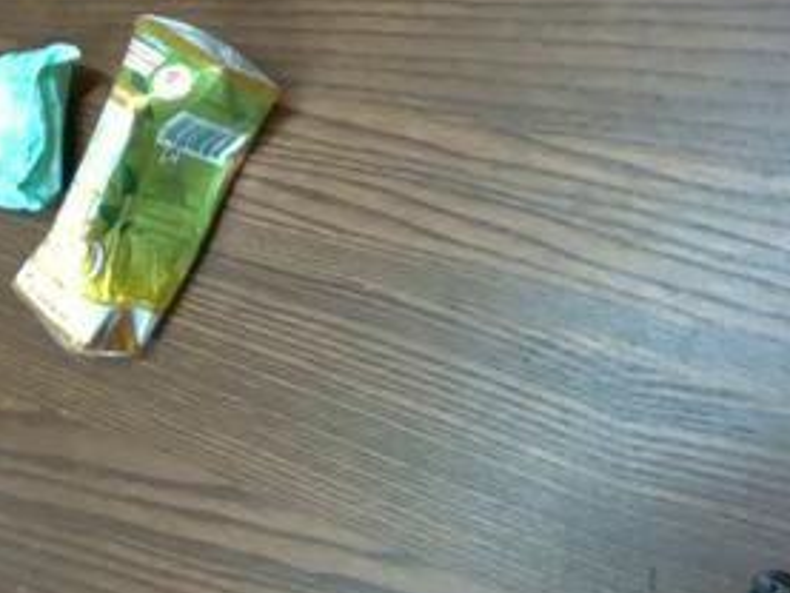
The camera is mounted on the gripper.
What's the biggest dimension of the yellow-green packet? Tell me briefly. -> I'd guess 13.2 cm.
